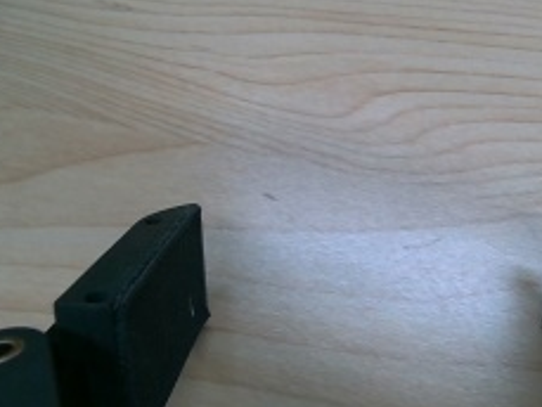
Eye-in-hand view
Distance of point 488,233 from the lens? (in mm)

111

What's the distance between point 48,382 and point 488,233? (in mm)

91

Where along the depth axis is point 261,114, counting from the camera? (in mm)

134

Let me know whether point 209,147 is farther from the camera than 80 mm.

yes

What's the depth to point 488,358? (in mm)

100

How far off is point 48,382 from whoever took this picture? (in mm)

59

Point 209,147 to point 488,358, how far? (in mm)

81

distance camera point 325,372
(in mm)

103

